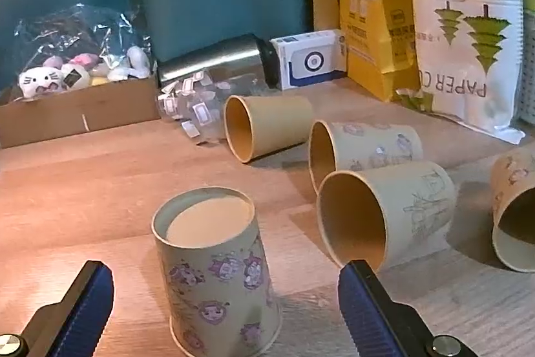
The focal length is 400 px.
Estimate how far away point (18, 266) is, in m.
0.302
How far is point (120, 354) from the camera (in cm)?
22.0
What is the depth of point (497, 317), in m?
0.192
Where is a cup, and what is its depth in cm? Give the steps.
Position in the image: (225, 312)
Edges: (166, 290), (267, 264)
Span in the image = √((267 - 166)² + (290 - 264)²) = 104 px
True span ≈ 5.3 cm
Distance from the camera = focal length · true span / span in the image = 400 · 5.3 / 104 = 20.4 cm
